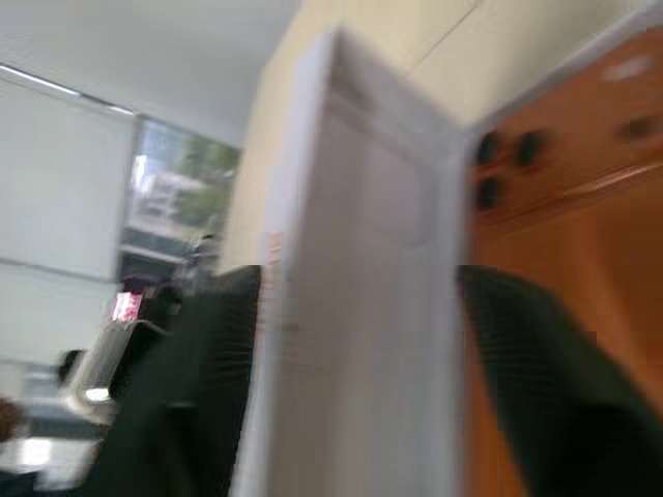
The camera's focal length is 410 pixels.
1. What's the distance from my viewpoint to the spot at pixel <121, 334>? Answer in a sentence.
The spot at pixel <121, 334> lies at roughly 18.9cm from the camera.
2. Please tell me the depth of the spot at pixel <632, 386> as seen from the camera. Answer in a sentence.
Seen from the camera, the spot at pixel <632, 386> lies at a depth of 6.2cm.
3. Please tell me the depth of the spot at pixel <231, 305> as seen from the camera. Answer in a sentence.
The camera's distance to the spot at pixel <231, 305> comes out to 7.8cm.
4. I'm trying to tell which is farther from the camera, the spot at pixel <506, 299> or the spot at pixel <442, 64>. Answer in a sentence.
Measured from the camera, the farther of the spot at pixel <506, 299> and the spot at pixel <442, 64> is the spot at pixel <442, 64>.
